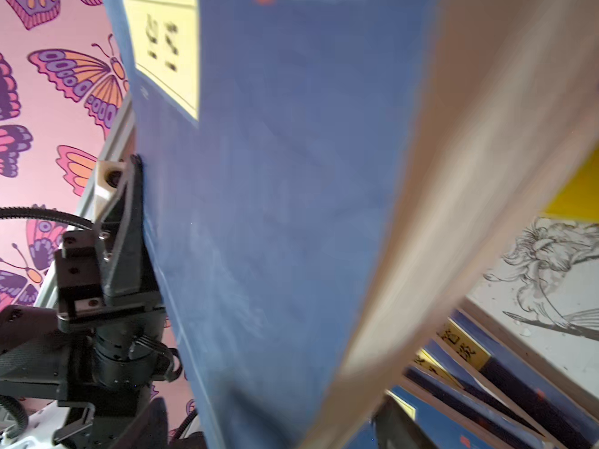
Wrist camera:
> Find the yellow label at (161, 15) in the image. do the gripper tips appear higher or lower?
In the image, the gripper tips appear lower than the yellow label at (161, 15).
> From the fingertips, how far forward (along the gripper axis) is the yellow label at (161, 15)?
Around 60 millimetres forward.
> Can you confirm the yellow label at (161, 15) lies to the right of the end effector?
no
